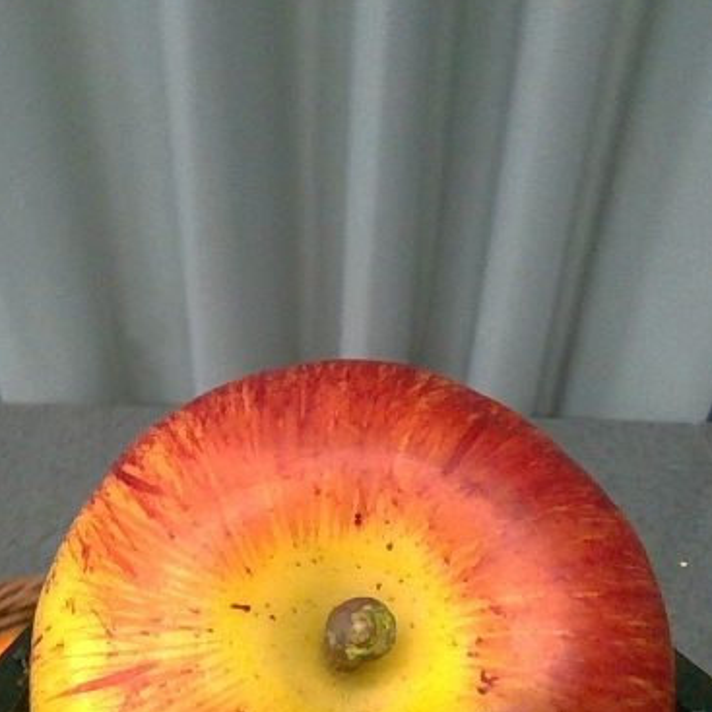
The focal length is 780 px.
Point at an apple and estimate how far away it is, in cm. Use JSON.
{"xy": [352, 650], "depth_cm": 6.8}
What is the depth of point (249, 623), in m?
0.071
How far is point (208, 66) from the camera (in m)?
0.401
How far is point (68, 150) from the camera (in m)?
0.464
